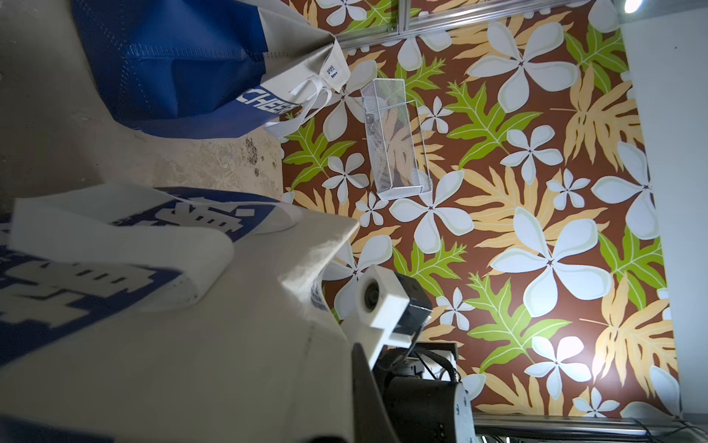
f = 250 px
### From the camera, how far is the spot at <547, 325>? Tell me briefly.
Somewhere near 62.3 centimetres.

### What's the distance to the spot at <440, 337> from the camera position? Tell me briefly.
The camera is 66.6 centimetres from the spot at <440, 337>.

### camera to the spot at <321, 378> distance pls
Tell me briefly.
It's 7.3 centimetres away.

### Please tell me the depth of the spot at <595, 186> as seen from the camera. Tell me briefly.
62.5 centimetres from the camera.

### The spot at <344, 411> — depth? Tell me briefly.
I'd say 6.3 centimetres.

### If you measured straight from the spot at <595, 186> to the spot at <490, 83> with a ruler, what would you get? Tell me briefly.
~36.5 centimetres

